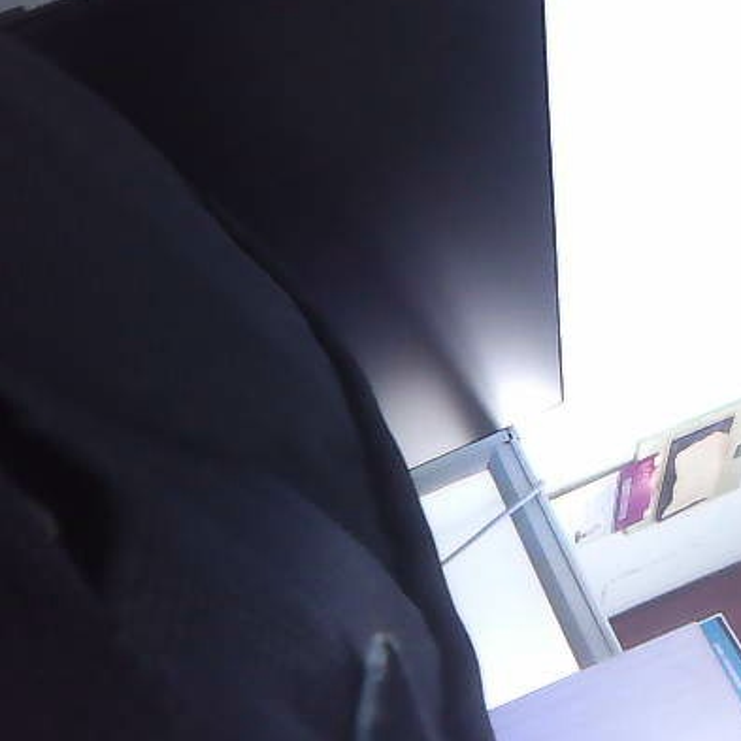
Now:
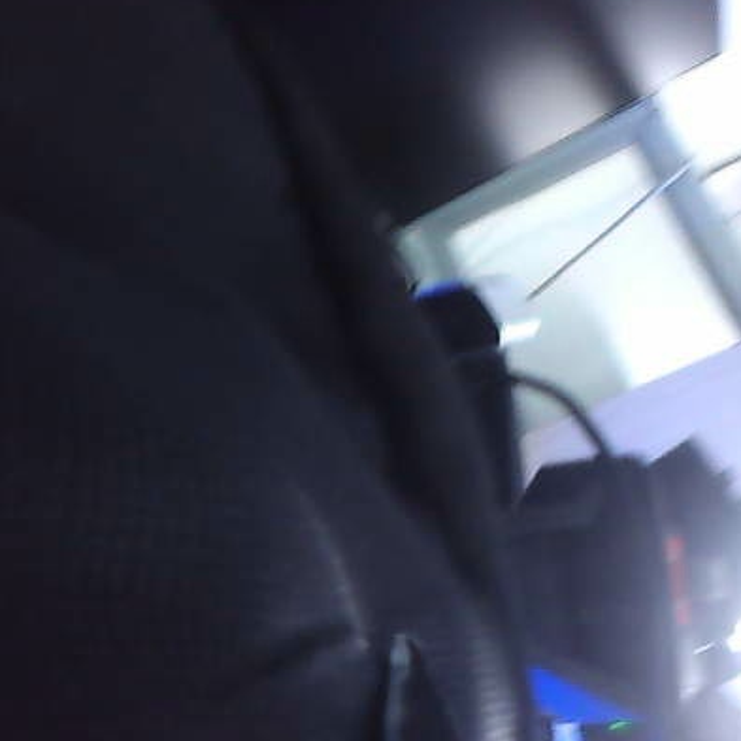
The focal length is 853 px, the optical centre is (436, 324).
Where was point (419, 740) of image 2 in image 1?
on the gripper
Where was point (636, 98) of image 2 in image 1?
[491, 430]
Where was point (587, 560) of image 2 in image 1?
out of view
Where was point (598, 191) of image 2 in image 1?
[456, 508]
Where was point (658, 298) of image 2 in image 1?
[507, 618]
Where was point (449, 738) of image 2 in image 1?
on the gripper
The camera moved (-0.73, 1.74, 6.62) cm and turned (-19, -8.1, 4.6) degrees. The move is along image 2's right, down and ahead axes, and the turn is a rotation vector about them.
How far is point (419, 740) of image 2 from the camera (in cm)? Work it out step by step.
Match in image 1: it moves with the camera, so can't triangulate
Estimated depth ≈ 7.8 cm
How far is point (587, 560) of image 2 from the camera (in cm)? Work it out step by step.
Match in image 1: out of view, so can't triangulate
Estimated depth ≈ 20.7 cm
